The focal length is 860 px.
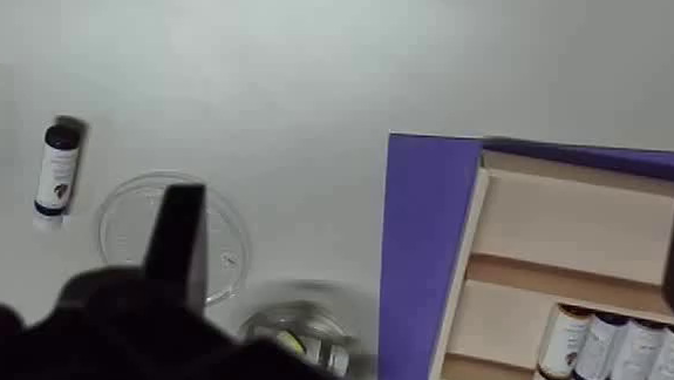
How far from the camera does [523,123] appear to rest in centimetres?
55.3

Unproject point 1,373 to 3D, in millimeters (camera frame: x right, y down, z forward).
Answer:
(-39, 21, 100)

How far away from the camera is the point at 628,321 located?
0.595 meters

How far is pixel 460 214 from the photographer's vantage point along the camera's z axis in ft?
1.937

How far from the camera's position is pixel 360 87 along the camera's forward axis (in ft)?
1.810

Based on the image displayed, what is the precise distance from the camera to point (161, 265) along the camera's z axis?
0.128 metres

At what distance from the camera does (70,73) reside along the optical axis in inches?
22.35

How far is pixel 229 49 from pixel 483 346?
28.2cm

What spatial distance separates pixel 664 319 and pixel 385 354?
0.642ft

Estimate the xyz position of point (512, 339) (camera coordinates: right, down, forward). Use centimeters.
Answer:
(12.4, 10.5, 63.3)

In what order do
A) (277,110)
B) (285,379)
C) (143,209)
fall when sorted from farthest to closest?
(143,209) → (277,110) → (285,379)

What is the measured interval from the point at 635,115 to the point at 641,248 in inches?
3.76

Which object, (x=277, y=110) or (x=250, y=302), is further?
(x=250, y=302)

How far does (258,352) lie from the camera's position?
0.098 metres

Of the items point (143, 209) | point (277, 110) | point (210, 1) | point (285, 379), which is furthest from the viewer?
point (143, 209)

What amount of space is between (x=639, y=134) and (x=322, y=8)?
0.695 ft

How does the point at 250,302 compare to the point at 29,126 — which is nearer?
the point at 29,126

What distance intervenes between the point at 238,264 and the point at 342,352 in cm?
10.0

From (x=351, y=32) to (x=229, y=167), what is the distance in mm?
132

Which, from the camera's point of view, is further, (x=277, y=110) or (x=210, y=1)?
(x=277, y=110)

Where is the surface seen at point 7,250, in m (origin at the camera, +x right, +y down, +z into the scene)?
(-0.253, 0.046, 0.651)

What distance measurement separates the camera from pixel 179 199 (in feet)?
0.490

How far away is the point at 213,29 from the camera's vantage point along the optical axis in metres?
0.542
